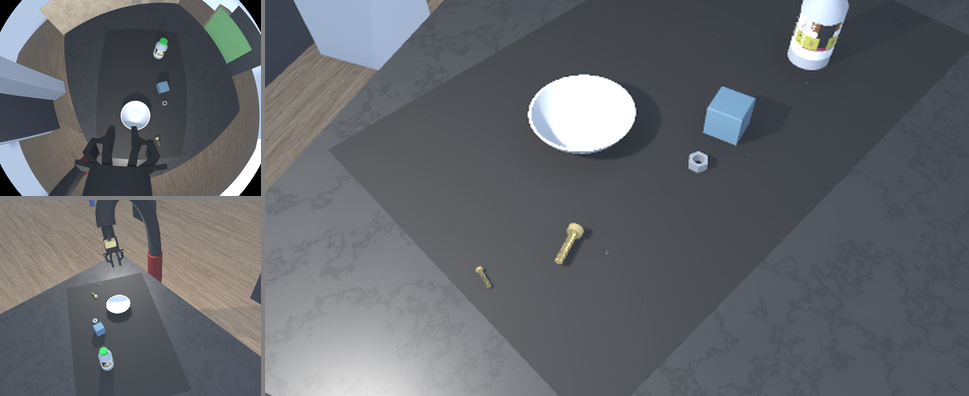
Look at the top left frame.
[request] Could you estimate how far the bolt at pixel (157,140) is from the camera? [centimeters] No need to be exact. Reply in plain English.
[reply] The camera depth at the bolt at pixel (157,140) is 35 cm.
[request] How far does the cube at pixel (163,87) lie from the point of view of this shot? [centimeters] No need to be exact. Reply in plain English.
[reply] In this image, the depth of the cube at pixel (163,87) is roughly 34 cm.
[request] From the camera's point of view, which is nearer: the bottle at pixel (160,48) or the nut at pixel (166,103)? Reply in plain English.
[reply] Of the bottle at pixel (160,48) and the nut at pixel (166,103), the shallower in depth is the bottle.
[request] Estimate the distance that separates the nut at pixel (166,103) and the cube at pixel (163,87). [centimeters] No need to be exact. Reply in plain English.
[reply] In the real scene, the nut at pixel (166,103) and the cube at pixel (163,87) are separated by 7 cm, point to point.
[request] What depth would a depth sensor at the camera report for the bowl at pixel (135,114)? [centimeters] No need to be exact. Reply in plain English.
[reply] Seen from the camera, the bowl at pixel (135,114) lies at a depth of 37 cm.
